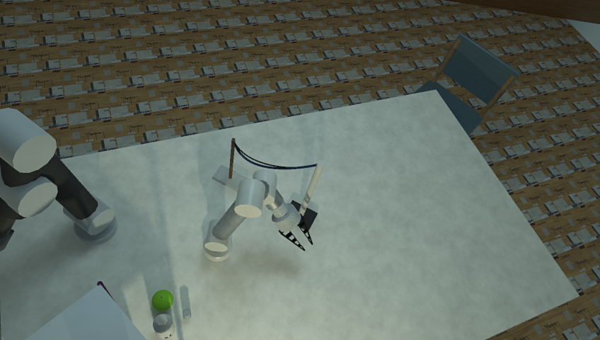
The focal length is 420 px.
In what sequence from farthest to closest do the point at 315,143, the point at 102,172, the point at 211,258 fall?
the point at 315,143
the point at 102,172
the point at 211,258

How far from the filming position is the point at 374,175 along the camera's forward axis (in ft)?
5.882

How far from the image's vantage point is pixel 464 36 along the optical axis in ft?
8.199

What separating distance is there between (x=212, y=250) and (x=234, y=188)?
295 mm

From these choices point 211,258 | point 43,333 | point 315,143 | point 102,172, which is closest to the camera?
point 43,333

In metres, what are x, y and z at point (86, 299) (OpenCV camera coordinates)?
(-0.500, 0.303, 0.983)

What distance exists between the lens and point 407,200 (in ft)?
5.754

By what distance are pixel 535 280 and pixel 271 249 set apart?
3.450 feet

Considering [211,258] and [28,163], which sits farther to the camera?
[211,258]

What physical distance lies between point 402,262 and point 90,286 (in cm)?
109.1

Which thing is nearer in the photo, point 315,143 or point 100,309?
point 100,309

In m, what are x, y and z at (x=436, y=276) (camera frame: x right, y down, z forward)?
(0.518, 0.403, 1.588)

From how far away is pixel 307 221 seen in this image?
1598 mm

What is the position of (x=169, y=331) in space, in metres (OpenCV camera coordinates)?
(-0.389, 0.482, 1.250)

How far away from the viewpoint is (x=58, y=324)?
37.19 inches

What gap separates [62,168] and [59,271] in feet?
1.510

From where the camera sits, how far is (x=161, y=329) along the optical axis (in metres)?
1.217

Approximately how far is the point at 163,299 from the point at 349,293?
62.7 centimetres

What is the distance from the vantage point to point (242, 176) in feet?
5.429

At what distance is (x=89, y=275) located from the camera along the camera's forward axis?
4.478ft

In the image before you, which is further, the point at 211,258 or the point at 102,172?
the point at 102,172

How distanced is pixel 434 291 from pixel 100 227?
119.2cm

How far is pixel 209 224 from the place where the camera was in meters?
1.396
